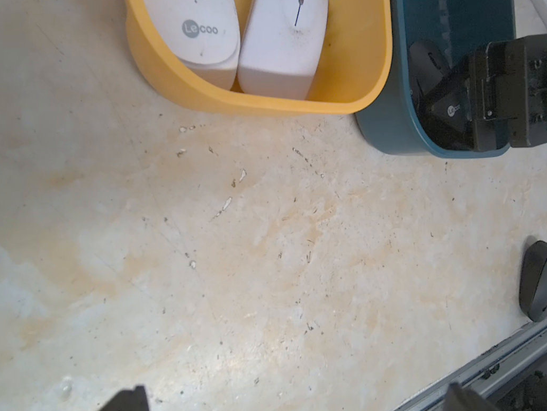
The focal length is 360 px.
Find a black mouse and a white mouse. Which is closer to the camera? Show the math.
Black mouse: pixel (544, 262), depth ≈ 45.1 cm
White mouse: pixel (286, 25), depth ≈ 23.2 cm
Compare the depths: 23.2 < 45.1
Closer to the camera: white mouse
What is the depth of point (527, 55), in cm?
23.0
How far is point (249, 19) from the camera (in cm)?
22.5
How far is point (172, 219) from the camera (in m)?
0.21
